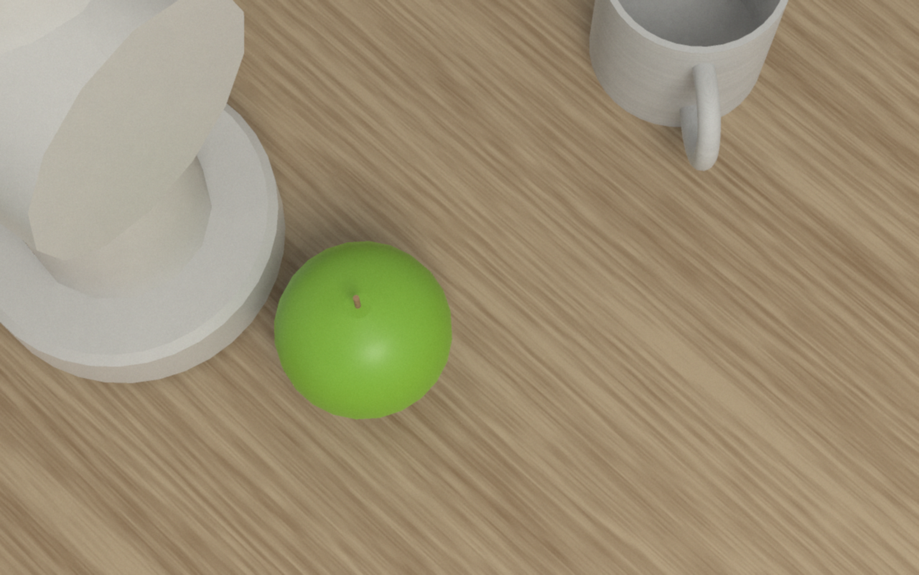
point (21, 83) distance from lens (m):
0.470
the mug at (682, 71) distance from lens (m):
0.676
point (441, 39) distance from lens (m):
0.745
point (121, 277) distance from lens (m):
0.646
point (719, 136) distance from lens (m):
0.667
